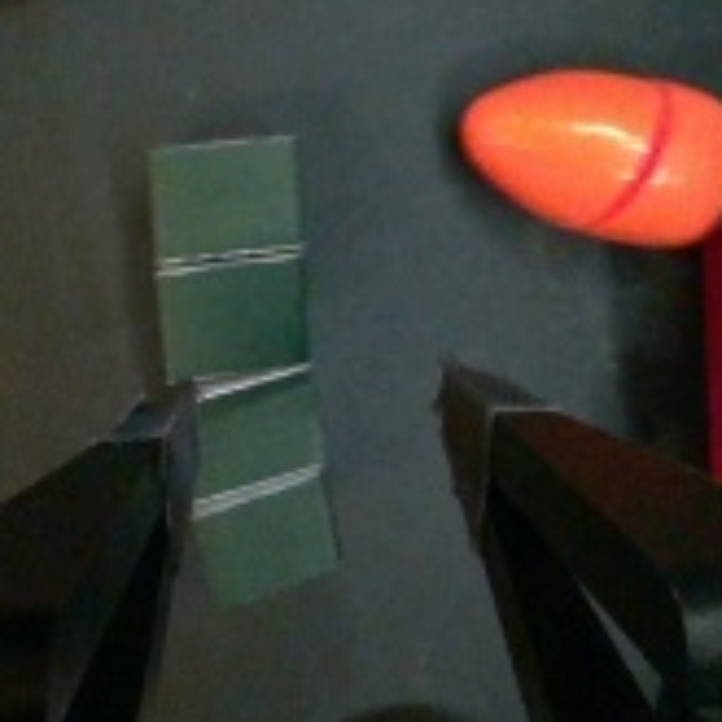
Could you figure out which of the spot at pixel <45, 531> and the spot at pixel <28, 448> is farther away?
spot at pixel <28, 448>
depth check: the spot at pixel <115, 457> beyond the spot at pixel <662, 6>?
no
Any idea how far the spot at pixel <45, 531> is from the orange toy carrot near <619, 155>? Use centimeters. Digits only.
14.8
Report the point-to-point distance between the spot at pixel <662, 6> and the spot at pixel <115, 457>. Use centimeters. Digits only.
17.5
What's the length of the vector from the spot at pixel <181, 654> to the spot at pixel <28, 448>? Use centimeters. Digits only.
6.5
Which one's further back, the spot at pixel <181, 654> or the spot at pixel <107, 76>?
spot at pixel <181, 654>
